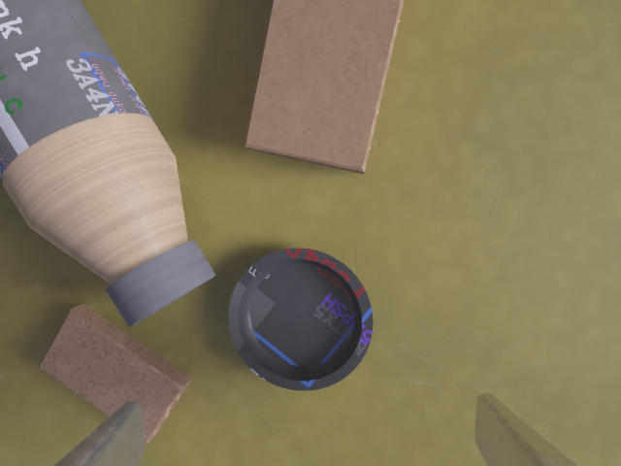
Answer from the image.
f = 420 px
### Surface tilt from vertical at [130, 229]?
approx. 55°

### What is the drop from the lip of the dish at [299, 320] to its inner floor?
approx. 0.6 cm

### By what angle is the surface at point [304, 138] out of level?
approx. 0°

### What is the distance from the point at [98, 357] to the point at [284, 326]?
approx. 6.9 cm

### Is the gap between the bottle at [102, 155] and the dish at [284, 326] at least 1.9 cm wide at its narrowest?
no

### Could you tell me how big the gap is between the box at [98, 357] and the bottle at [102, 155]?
approx. 2.2 cm

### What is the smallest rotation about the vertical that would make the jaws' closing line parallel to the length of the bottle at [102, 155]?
approx. 60°

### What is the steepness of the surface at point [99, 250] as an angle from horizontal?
approx. 24°

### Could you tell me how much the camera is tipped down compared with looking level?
approx. 81°

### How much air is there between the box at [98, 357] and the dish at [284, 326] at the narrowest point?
approx. 2.5 cm

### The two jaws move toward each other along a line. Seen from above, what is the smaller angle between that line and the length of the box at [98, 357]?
approx. 34°

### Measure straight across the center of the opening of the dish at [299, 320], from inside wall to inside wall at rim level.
approx. 4.3 cm

